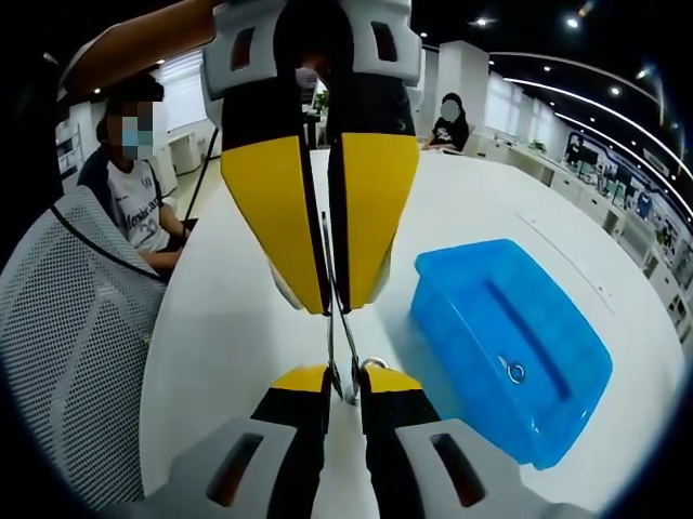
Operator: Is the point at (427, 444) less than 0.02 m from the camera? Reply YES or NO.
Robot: NO
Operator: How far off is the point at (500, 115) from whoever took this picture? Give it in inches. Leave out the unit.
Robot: 128.9
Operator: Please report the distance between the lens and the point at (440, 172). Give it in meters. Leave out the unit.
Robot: 0.506
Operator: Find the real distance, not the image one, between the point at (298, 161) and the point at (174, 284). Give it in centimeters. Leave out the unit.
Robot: 22.9
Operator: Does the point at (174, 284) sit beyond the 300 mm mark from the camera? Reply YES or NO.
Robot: NO
